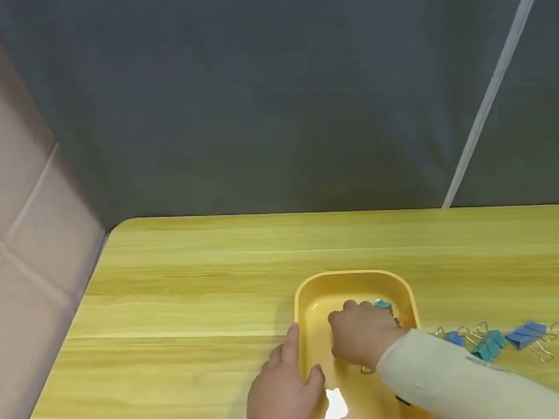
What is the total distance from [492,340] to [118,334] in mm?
540

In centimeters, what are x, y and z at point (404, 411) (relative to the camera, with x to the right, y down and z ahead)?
(15.6, 28.2, 46.6)

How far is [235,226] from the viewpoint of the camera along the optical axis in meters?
0.724

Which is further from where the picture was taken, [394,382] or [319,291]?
[319,291]

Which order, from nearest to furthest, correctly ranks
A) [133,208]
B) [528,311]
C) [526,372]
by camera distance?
[526,372]
[528,311]
[133,208]

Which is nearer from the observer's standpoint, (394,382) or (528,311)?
(394,382)

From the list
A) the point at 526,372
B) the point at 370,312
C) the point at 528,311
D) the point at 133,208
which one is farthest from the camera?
the point at 133,208

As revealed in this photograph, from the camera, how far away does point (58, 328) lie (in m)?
0.618

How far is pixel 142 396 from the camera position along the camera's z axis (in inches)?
20.83

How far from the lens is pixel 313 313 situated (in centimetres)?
56.7

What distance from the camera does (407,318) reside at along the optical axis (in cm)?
54.4

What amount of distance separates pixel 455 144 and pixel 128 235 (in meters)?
0.582

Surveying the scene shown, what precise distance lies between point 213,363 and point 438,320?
330 mm

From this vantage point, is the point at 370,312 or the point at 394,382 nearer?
the point at 394,382

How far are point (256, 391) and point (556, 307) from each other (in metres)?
0.449

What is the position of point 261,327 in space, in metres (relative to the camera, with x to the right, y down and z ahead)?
(-0.027, 0.196, 0.584)

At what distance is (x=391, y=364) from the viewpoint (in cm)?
34.8

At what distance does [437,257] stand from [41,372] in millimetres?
631

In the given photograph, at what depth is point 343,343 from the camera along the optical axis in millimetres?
424

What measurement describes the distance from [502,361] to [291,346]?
288 mm

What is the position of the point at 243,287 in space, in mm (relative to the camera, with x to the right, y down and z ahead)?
(-58, 140, 638)

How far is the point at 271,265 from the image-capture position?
25.94 inches

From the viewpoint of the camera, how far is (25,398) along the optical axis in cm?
54.5
